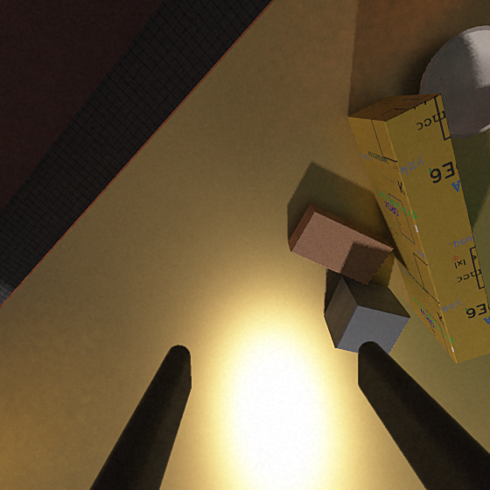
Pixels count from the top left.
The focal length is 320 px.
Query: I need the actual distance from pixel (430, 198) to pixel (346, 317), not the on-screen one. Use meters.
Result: 0.147 metres
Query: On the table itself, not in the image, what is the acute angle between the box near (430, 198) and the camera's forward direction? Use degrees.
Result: 28 deg
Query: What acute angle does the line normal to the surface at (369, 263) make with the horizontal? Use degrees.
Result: 90 deg
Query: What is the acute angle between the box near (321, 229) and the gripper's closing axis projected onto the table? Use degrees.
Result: 26 deg
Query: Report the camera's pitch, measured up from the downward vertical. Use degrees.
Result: 24 deg
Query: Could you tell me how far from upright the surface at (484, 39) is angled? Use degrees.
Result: 35 deg
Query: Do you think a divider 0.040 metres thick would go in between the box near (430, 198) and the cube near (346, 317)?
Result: no
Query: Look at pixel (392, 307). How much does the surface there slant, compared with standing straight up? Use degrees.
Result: 0 deg
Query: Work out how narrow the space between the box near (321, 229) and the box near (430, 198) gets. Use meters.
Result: 0.005 metres
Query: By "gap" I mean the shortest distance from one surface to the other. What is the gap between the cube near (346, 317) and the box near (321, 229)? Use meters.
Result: 0.007 metres
